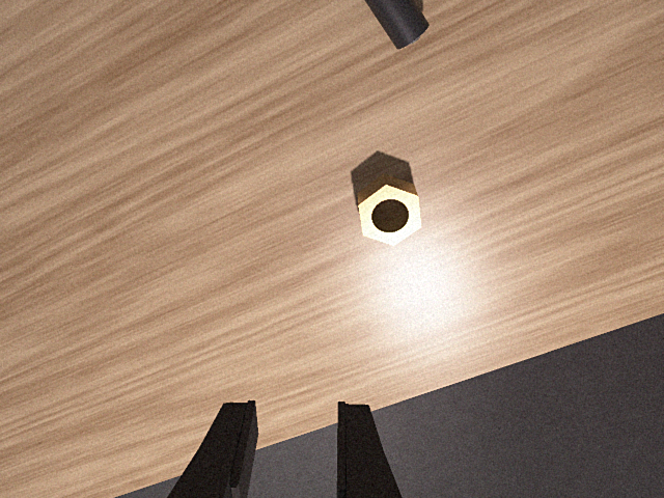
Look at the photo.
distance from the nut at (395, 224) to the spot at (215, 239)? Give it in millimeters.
My estimate is 86 millimeters.
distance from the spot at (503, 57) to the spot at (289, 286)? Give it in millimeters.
My estimate is 141 millimeters.
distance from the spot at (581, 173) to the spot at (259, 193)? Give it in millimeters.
My estimate is 143 millimeters.
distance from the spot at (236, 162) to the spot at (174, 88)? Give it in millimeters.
My estimate is 38 millimeters.
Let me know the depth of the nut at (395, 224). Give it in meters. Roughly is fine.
Roughly 0.23 meters from the viewpoint.
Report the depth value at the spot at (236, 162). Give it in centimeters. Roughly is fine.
Its depth is about 22 centimeters.
